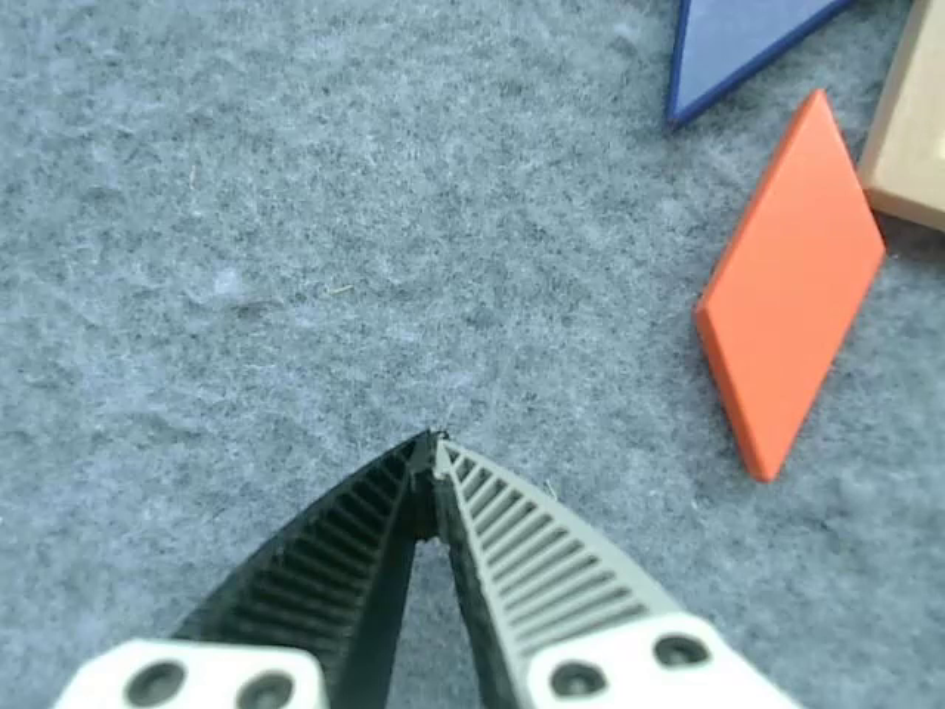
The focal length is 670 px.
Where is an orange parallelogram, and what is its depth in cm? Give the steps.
Location: (793, 288)
Edges: (725, 253), (853, 316)
Size in pixels = sqrt((853 - 725)^2 + (316 - 253)^2) = 143 px
Actual size: about 2.6 cm
Distance = focal length * actual size / size in pixels = 670 * 2.6 / 143 = 12.2 cm
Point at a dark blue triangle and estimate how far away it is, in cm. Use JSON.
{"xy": [739, 36], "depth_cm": 12.8}
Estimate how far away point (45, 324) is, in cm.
14.1
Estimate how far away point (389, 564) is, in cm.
10.0
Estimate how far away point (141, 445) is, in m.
0.137
